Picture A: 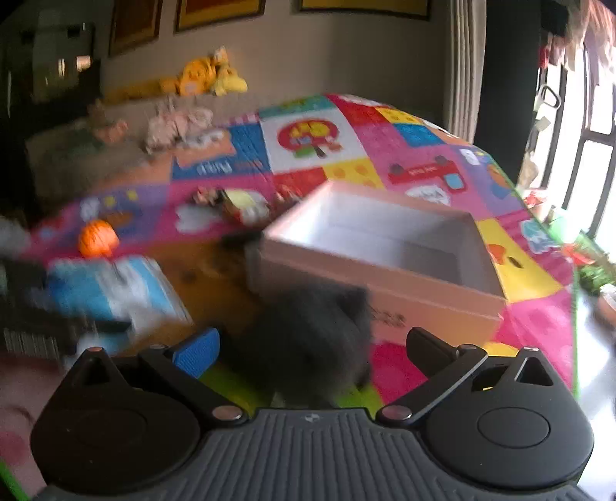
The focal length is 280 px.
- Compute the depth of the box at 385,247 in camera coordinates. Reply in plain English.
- Approximately 36.9 cm.
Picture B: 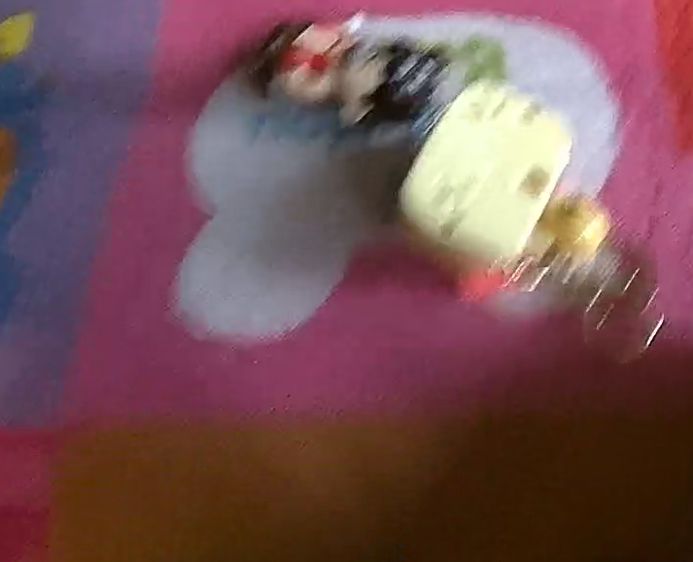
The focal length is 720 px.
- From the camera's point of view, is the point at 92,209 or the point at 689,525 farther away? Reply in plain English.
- The point at 92,209 is deeper.
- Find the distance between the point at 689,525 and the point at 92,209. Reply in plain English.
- Close to 21.4 cm.
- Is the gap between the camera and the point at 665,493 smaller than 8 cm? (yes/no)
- no
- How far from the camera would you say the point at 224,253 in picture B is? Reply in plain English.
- Roughly 22.6 cm.
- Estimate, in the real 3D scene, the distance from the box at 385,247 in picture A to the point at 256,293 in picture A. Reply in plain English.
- About 18.7 cm, straight-line.
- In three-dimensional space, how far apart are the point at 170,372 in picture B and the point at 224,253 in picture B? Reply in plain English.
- It's about 4.1 cm.
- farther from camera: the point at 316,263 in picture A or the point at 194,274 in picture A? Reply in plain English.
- The point at 194,274 in picture A is more distant.
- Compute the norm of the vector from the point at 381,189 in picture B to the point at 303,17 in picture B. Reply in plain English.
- Roughly 8.9 cm in a straight line.
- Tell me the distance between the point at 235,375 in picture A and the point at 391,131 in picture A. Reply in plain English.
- I'd say 58.4 cm.
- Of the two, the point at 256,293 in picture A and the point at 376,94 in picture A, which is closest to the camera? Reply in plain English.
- Should be the point at 256,293 in picture A.
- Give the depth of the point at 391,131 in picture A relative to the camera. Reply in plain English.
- About 57.8 cm from the camera.
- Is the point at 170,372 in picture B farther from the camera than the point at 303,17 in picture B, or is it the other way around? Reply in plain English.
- Looks like the point at 303,17 in picture B.
